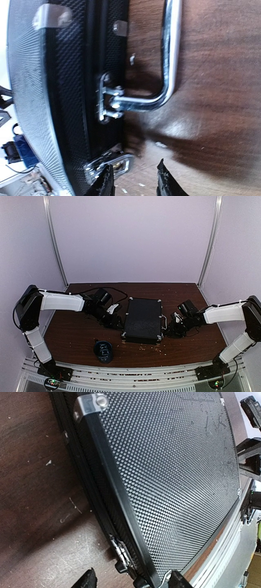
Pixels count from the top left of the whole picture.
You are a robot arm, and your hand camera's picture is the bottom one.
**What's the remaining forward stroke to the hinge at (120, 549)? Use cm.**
2.4

